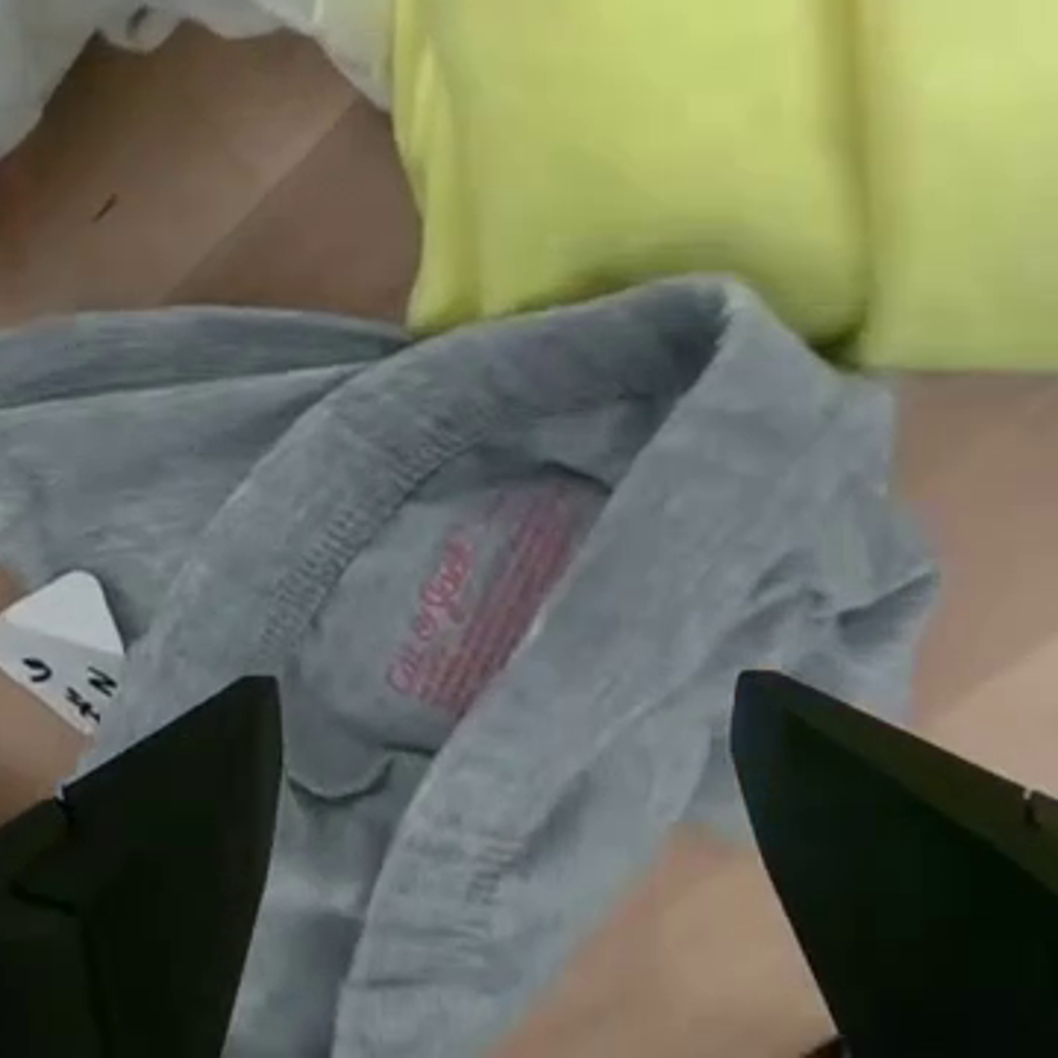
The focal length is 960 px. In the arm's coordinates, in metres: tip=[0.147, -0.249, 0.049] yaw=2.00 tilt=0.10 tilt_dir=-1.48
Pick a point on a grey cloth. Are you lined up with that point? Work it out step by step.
Grey cloth: at (492, 559)
Where the gripper would land: (504, 591)
Gap right in the image ≈ -0.002 m
Gap up in the image ≈ 0.005 m
Image right, in the arm's axes = (cos(yaw), sin(yaw)) = (cos(2.00), sin(2.00)) = (-0.416, 0.909)
Image up, in the arm's axes = (-sin(yaw), cos(yaw)) = (-0.909, -0.416)
Move = gap right × image right + gap up × image up = -0.002 × (-0.416, 0.909) + 0.005 × (-0.909, -0.416) = (-0.004, -0.004) m
New position = tip + move = (0.147, -0.249) + (-0.004, -0.004) = (0.143, -0.253) m
Distance to move = √((-0.004)² + (-0.004)²) = 0.006 m
Lined up (within 0.02 m)? 0.006 < 0.02, so yes
